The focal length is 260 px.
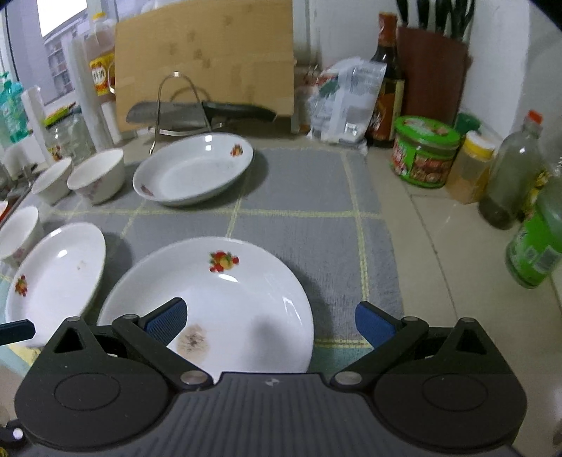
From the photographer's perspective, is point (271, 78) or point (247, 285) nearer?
point (247, 285)

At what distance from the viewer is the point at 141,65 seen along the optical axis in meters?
0.37

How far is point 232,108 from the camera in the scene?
1.266 ft

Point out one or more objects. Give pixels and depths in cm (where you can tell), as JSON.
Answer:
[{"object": "green tub", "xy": [423, 155], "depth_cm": 29.6}, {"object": "back bowl", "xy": [97, 179], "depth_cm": 31.3}, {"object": "green bottle", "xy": [534, 243]}]

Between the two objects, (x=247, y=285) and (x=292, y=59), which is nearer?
(x=247, y=285)

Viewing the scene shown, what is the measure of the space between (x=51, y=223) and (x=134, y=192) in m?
0.18

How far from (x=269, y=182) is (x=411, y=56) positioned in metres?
0.31

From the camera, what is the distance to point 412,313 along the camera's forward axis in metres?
0.21

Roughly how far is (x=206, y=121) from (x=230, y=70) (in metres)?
0.10

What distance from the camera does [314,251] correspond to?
0.27 metres

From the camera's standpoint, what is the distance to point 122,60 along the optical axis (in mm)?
361

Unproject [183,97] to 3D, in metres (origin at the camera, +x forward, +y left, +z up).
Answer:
(0.398, 0.157, 0.254)

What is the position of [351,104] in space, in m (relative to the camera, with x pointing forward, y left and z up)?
(0.360, -0.126, 0.213)

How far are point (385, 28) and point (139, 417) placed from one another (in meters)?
0.47

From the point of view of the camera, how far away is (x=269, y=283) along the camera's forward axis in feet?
0.73

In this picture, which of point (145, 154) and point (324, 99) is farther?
point (145, 154)

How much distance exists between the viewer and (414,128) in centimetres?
30.4

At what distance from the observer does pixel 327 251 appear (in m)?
0.27
